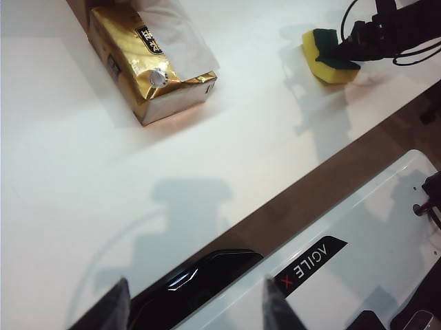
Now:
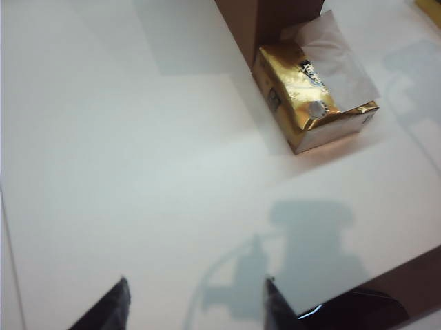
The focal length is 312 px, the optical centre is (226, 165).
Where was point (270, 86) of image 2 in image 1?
[108, 53]
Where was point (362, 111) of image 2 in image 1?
[202, 81]
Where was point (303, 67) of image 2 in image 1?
[141, 33]
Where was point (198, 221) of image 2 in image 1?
[31, 207]
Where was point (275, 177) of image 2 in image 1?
[123, 150]
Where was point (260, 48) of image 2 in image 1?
[92, 10]
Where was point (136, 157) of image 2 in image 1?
out of view
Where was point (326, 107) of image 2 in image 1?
[166, 76]
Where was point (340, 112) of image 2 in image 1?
[180, 81]
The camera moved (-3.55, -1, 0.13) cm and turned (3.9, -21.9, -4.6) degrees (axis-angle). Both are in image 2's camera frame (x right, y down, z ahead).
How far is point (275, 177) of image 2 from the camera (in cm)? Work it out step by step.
Match in image 1: (123, 150)
Lens distortion: small
With the camera's turn undone = (123, 150) rotated by (-3.9, 21.9, 4.6) degrees = (246, 169)
Parallax in x = 246 - 275 = -29 px
Pixels from centre = 246 - 226 = 20 px
Depth = (focal length * move right - pixels from centre * move ahead) / parallax = (312 * (-3.55) - 20 * 0.13) / (-29) = (-1107.6 - 2.6) / (-29) = -1110.2 / (-29) = 38.3 cm
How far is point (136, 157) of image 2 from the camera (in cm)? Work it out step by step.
Match in image 1: out of view, so can't triangulate
Depth ≈ 39.7 cm
